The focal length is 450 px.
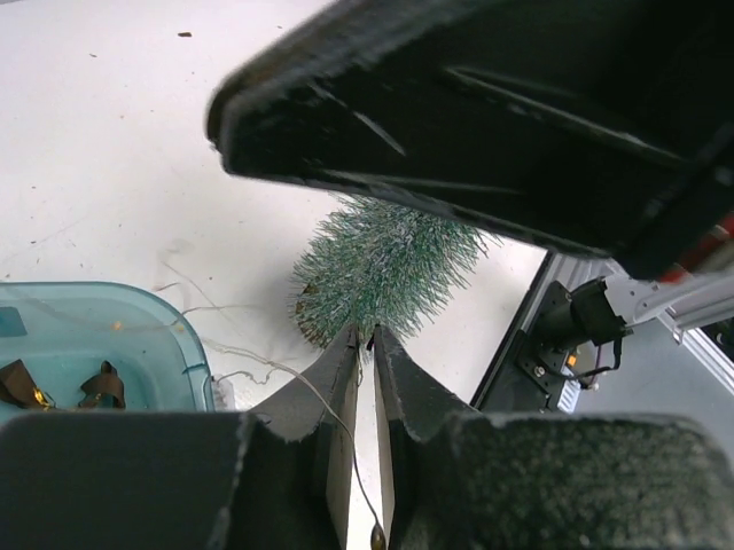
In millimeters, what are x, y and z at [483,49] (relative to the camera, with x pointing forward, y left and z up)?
(69, -18, 36)

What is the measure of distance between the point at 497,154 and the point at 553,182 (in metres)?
0.016

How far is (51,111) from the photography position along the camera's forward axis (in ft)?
1.517

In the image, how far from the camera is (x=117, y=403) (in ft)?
1.192

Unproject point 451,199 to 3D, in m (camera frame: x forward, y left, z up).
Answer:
(0.086, -0.016, 0.016)

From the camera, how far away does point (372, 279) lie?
0.365 metres

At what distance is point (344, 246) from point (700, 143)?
299 mm

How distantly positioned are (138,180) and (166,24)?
0.842ft

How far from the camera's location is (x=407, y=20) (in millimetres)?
65

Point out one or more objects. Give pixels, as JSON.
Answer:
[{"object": "thin wire", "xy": [327, 407]}]

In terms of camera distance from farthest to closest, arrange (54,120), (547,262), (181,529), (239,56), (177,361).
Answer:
1. (547,262)
2. (239,56)
3. (54,120)
4. (177,361)
5. (181,529)

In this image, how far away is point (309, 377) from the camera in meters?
0.098

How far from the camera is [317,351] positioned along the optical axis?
495 millimetres

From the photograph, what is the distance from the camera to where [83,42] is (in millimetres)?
514

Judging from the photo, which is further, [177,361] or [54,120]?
[54,120]

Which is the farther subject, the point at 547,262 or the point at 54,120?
the point at 547,262

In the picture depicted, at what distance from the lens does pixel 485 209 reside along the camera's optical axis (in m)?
0.088

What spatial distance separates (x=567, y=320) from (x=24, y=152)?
673 mm
